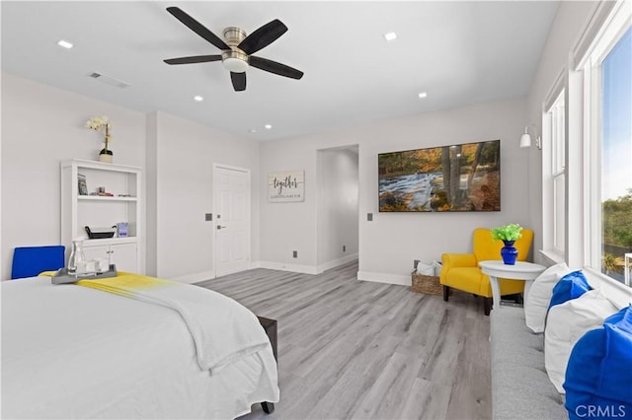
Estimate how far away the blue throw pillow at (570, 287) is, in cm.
135.3
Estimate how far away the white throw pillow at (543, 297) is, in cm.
161.6
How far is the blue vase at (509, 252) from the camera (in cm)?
280.5
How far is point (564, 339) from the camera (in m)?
1.091
